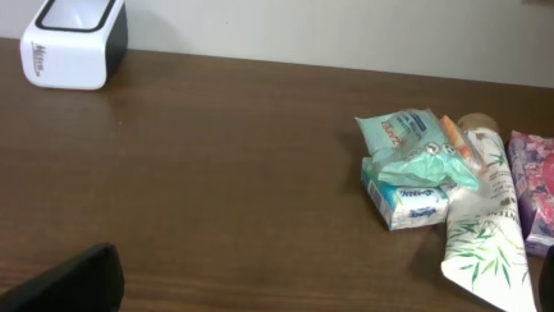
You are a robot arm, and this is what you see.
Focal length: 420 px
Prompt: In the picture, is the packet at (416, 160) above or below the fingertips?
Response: In the picture, the packet at (416, 160) is above the fingertips.

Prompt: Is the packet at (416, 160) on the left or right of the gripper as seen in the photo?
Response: Right.

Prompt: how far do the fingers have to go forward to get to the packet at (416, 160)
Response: Around 0.220 metres forward.

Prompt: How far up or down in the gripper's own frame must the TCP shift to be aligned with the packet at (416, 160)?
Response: Go 0.102 metres down.

